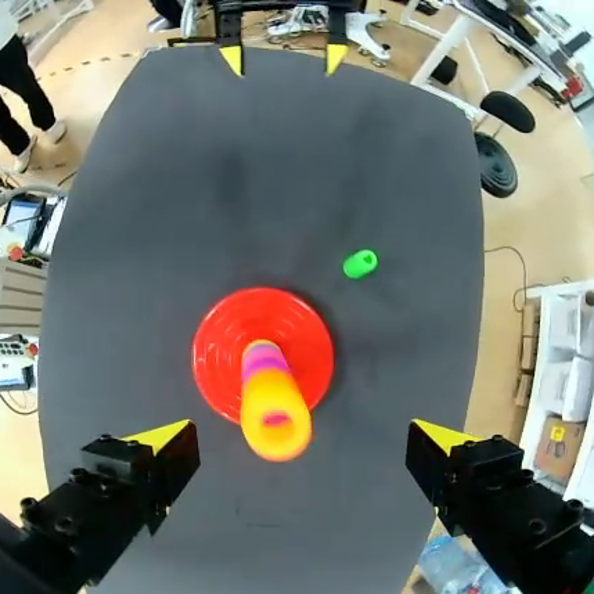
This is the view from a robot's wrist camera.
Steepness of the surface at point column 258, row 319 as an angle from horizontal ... 3°
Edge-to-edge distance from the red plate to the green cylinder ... 7 cm
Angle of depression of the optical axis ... 81°
